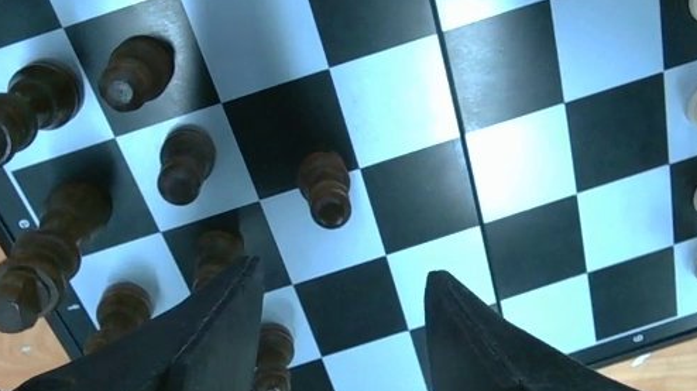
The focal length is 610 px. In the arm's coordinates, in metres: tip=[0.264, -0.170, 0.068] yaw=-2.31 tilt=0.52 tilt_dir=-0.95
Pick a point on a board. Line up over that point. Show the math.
Board: pixel (419, 13)
Where the gripper would land: (328, 215)
Error right in the image ≈ 0.024 m
Error up in the image ≈ 0.060 m
Image right, in the arm's axes = (cos(yaw), sin(yaw)) = (cos(-2.31), sin(-2.31)) = (-0.674, -0.739)
Image up, in the arm's axes = (-sin(yaw), cos(yaw)) = (0.739, -0.674)
Move = error right * image right + error up * image up = 0.024 * (-0.674, -0.739) + 0.060 * (0.739, -0.674) = (0.028, -0.058) m
Goal = tip + move = (0.264, -0.170) + (0.028, -0.058) = (0.292, -0.228) m
Length of the move = sqrt(0.028^2 + (-0.058)^2) = 0.064 m
Lined up to begin with (within 0.02 m)? 0.064 >= 0.02, so no
